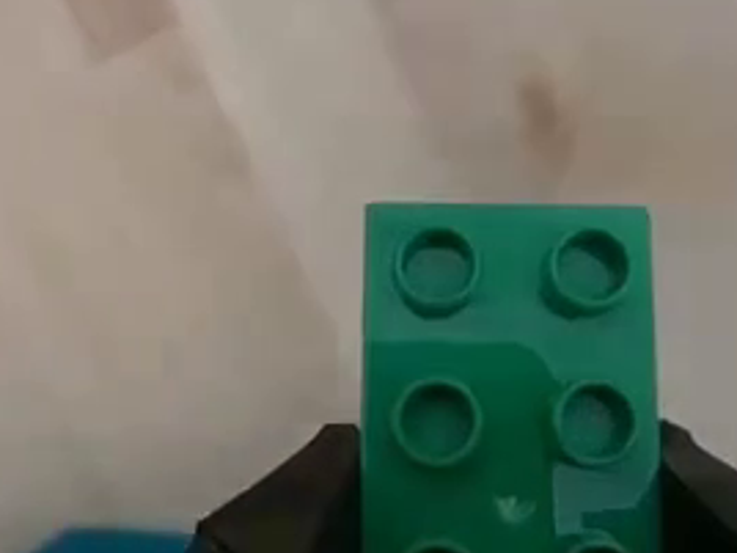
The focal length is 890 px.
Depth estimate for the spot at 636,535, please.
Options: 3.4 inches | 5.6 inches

3.4 inches

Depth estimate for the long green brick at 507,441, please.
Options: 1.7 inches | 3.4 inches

3.4 inches

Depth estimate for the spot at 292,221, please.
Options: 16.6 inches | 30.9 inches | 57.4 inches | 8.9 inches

8.9 inches

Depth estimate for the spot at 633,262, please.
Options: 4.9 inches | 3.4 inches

3.4 inches

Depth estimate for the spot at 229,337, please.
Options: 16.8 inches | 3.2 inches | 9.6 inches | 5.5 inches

9.6 inches

